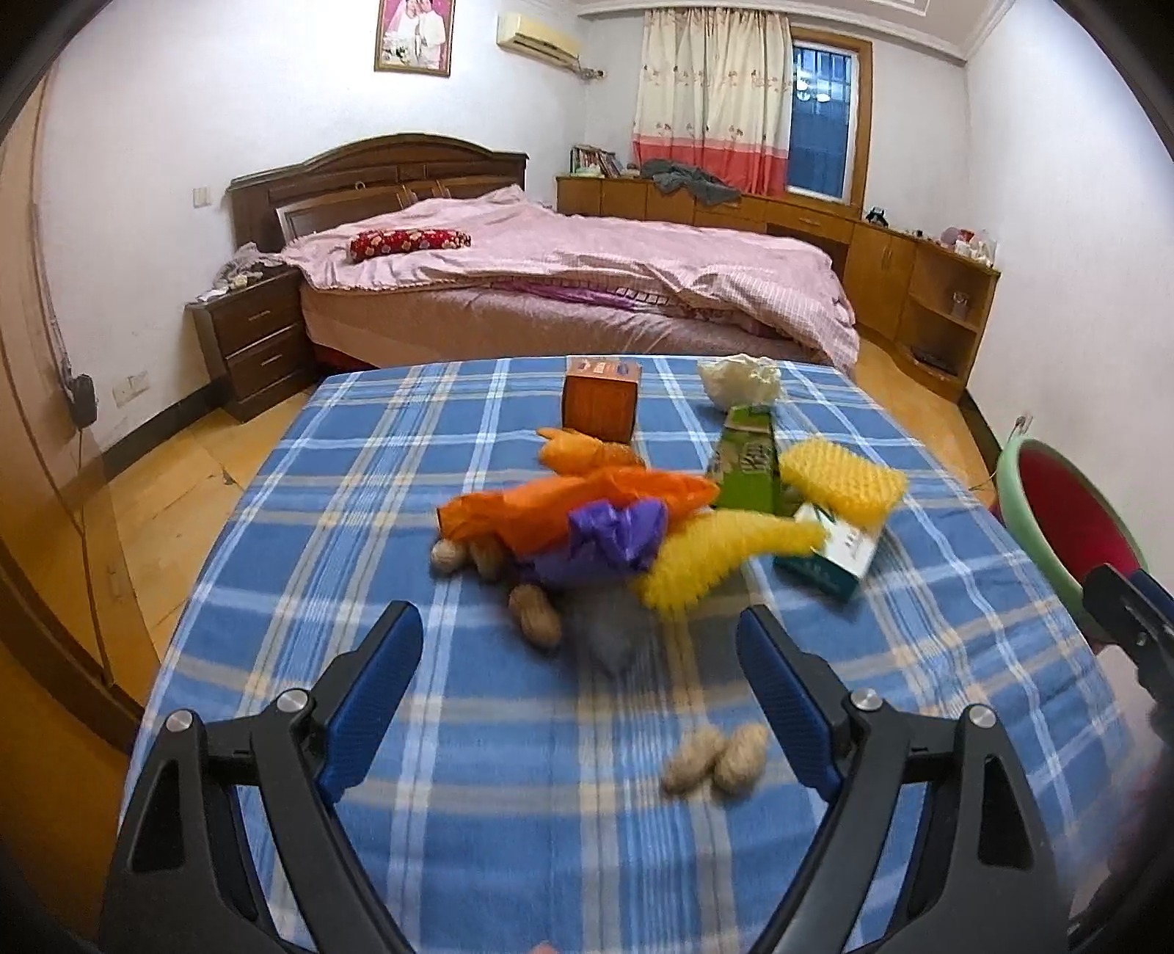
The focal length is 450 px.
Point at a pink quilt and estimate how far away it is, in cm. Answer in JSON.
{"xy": [573, 257], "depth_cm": 102.4}
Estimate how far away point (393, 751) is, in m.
0.139
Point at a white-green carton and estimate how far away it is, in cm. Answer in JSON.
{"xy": [833, 557], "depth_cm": 19.6}
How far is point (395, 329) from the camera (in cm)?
125.0
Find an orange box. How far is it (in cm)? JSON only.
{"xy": [599, 400], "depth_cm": 29.1}
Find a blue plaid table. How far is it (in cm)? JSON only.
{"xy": [513, 770], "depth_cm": 13.8}
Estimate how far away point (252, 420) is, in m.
1.419
